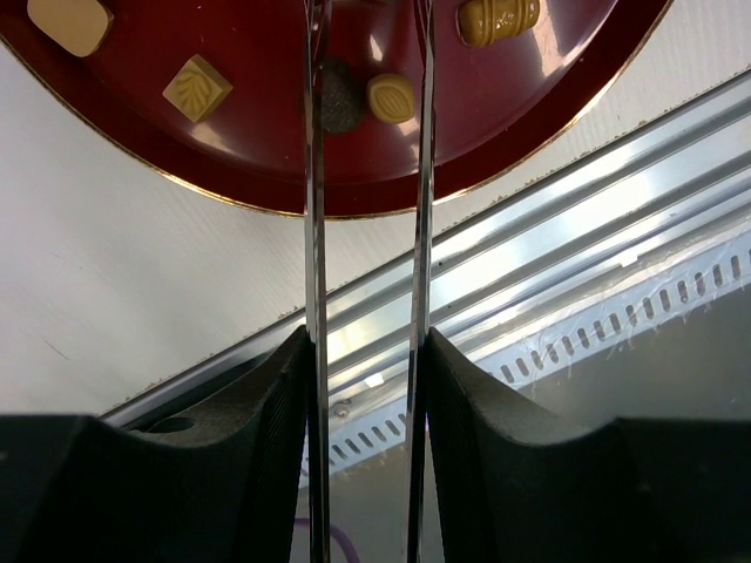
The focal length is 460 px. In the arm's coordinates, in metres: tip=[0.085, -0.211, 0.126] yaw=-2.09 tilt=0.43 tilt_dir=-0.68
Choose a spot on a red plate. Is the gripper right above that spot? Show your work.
Red plate: pixel (509, 94)
Where the gripper would land: (352, 223)
Error right in the image ≈ 0.078 m
Error up in the image ≈ 0.067 m
Image right, in the arm's axes = (cos(yaw), sin(yaw)) = (cos(-2.09), sin(-2.09)) = (-0.496, -0.868)
Image up, in the arm's axes = (-sin(yaw), cos(yaw)) = (0.868, -0.496)
Move = error right × image right + error up × image up = 0.078 × (-0.496, -0.868) + 0.067 × (0.868, -0.496) = (0.019, -0.101) m
Goal = tip + move = (0.085, -0.211) + (0.019, -0.101) = (0.104, -0.312) m
Distance to move = √(0.019² + (-0.101)²) = 0.103 m
Lined up (within 0.02 m)? 0.103 ≥ 0.02, so no
